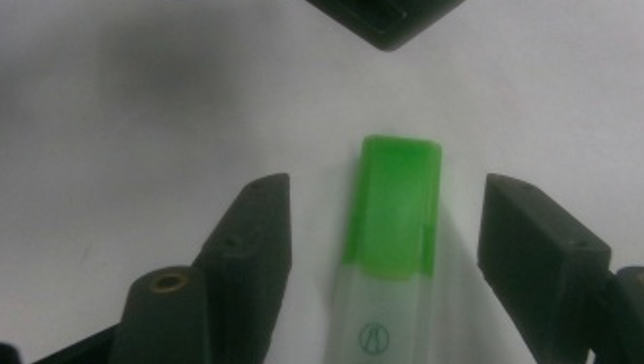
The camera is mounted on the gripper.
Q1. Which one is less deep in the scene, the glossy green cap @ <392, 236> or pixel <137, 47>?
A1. The glossy green cap @ <392, 236>, it seems.

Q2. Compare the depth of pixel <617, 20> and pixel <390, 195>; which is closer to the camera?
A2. Pixel <390, 195>, it seems.

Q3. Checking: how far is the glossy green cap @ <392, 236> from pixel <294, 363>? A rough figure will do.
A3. Roughly 4 centimetres.

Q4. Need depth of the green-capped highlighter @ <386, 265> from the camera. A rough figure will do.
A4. Somewhere near 12 centimetres.

